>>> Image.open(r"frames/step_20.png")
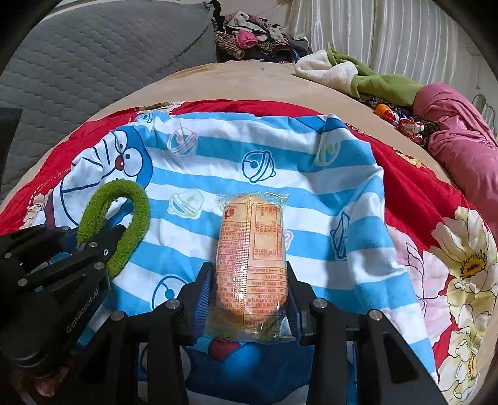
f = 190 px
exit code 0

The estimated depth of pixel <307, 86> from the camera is twenty-one inches.
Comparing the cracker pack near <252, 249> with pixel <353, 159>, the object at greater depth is pixel <353, 159>.
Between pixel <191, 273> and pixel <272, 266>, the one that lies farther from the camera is pixel <191, 273>.
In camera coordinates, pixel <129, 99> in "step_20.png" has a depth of eighteen inches.
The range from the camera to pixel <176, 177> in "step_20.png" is eight inches.
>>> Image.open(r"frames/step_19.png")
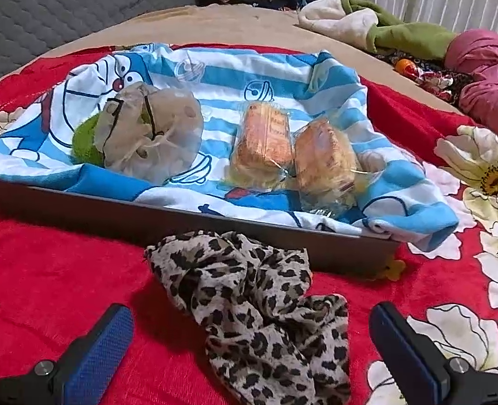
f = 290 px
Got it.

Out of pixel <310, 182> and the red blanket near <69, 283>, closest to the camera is the red blanket near <69, 283>.
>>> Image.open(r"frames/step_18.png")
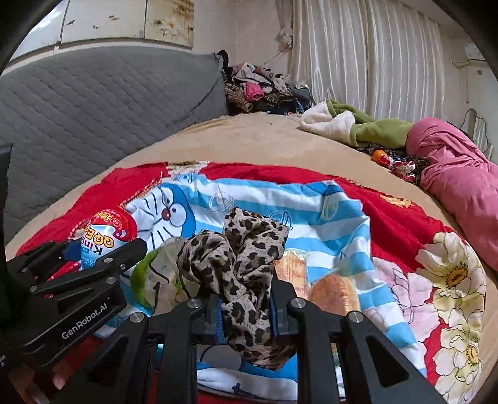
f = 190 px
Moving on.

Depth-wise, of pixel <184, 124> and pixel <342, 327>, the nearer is pixel <342, 327>.
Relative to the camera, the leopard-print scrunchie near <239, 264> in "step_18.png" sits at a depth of four inches.
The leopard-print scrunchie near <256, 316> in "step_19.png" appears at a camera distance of four inches.
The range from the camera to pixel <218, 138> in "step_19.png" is ten inches.
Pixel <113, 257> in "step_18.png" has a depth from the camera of four inches.
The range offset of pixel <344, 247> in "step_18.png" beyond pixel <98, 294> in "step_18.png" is five inches.
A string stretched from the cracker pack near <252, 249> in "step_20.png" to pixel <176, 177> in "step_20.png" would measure five inches.
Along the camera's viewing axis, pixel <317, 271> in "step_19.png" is six inches out.
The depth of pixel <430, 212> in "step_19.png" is five inches.
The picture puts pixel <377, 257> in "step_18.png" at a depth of eight inches.
